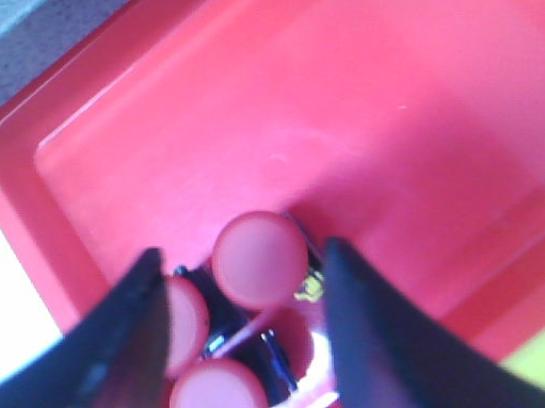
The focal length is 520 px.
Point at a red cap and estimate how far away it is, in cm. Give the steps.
Position in the image: (259, 258)
Opposite edges: (226, 294), (294, 225)
Size in pixels = sqrt((294 - 226)**2 + (294 - 225)**2) = 97 px
Actual size ~ 3.7 cm
Distance from the camera = focal length * actual size / size in pixels = 520 * 3.7 / 97 = 19.8 cm
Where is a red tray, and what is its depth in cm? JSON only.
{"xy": [359, 66], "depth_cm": 28.7}
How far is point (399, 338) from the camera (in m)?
0.075
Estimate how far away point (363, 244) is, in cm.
26.8
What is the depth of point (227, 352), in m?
0.242
